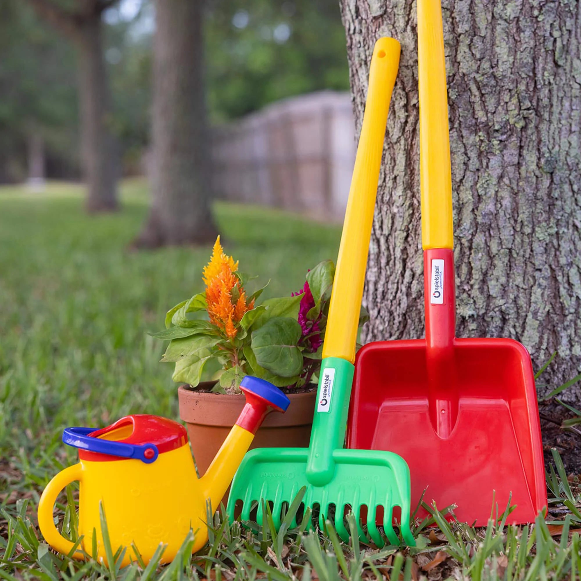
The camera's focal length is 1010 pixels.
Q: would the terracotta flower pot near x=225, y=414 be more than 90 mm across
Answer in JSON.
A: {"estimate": true}
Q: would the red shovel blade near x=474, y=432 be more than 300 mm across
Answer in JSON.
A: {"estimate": false}
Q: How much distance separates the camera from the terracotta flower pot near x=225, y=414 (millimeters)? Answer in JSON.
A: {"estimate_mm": 1089}
